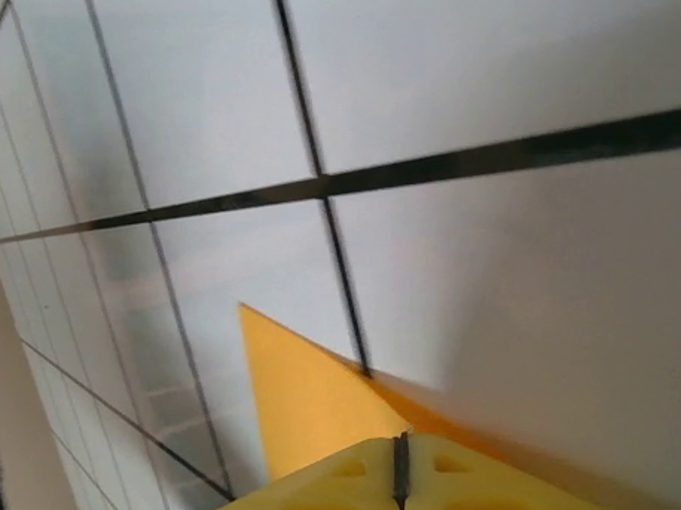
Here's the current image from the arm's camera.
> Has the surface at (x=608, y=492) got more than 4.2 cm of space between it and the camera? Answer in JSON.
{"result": true}
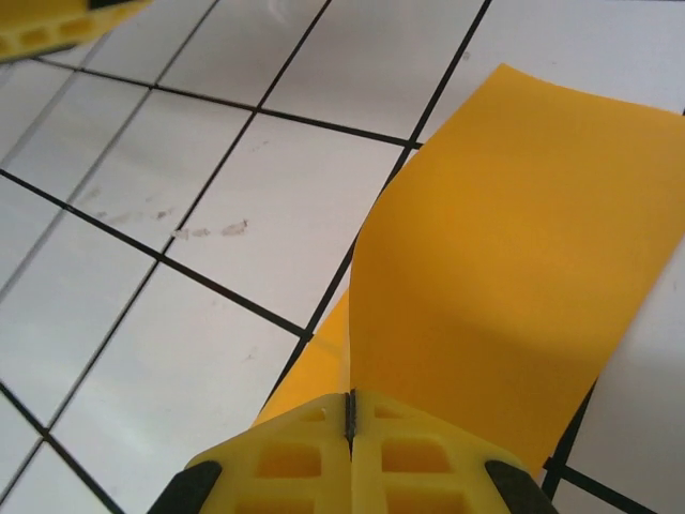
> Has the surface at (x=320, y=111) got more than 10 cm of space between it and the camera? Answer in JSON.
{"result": true}
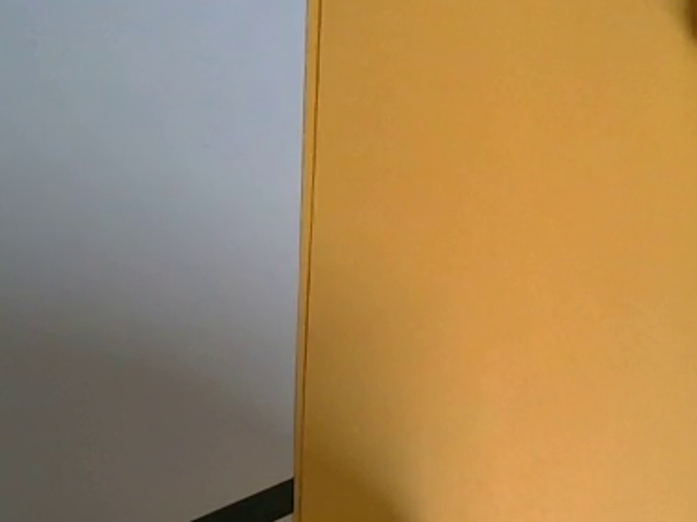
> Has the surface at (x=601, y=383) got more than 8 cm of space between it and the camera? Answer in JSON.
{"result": true}
